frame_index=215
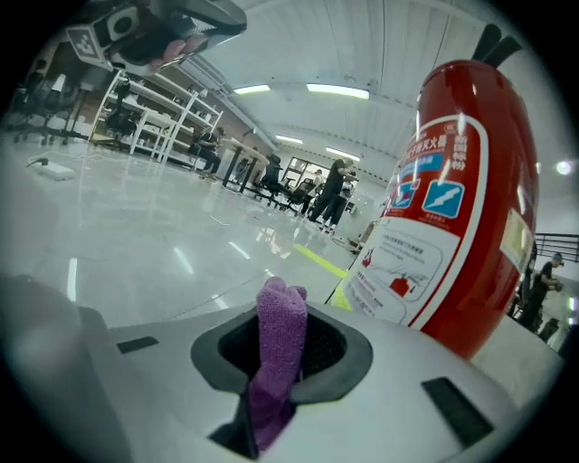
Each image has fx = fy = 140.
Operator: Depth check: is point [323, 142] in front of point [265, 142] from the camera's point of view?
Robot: Yes.
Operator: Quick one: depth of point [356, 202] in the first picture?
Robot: Roughly 4.88 m.
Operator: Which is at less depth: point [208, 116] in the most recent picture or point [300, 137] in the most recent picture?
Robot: Point [208, 116] in the most recent picture.
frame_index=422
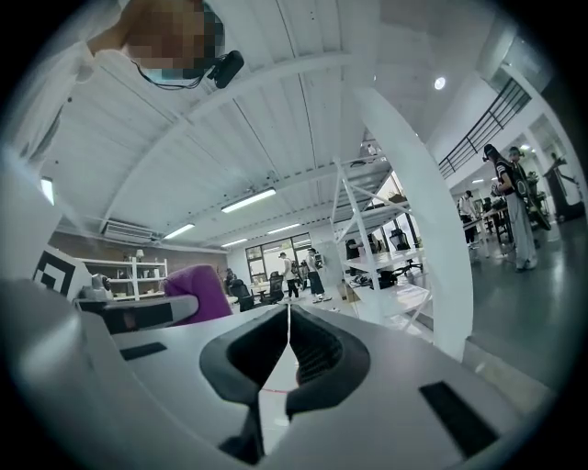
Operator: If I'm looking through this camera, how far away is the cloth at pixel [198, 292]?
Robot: Roughly 0.14 m.
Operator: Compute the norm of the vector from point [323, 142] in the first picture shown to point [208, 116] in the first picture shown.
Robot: Roughly 3.67 m.
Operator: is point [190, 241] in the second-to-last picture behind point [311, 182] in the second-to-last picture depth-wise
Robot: No.
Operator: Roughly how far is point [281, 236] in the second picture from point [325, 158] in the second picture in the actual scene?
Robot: Roughly 3.00 m.
